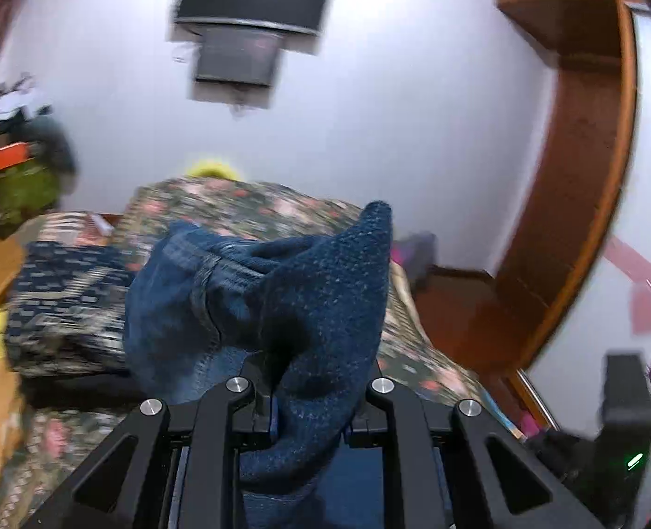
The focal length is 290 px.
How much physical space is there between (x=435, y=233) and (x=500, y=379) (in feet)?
3.533

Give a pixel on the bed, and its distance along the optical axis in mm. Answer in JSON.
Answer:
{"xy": [245, 204], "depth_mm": 734}

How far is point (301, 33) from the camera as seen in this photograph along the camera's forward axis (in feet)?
3.399

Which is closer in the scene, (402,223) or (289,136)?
(289,136)

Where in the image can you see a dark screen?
[255,0]

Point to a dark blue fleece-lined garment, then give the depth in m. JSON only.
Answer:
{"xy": [311, 302], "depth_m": 0.077}

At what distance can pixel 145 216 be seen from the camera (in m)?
0.564

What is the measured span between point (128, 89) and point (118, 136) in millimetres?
264

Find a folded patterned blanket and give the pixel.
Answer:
[64,302]

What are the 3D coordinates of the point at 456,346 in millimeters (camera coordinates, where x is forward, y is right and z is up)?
(1388, 707, -441)

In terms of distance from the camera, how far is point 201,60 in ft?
3.226

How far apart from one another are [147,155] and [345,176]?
110.3cm

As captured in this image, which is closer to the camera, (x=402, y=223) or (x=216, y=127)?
(x=216, y=127)

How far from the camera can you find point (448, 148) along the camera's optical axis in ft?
5.154

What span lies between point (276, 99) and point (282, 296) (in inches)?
56.97

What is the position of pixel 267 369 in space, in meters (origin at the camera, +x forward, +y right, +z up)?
(0.087, -0.018, -0.034)

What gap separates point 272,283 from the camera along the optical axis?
0.082m

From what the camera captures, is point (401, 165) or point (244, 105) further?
point (401, 165)

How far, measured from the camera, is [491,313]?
176.3 centimetres

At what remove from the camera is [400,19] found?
1.094 m

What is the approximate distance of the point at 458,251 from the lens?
6.679ft
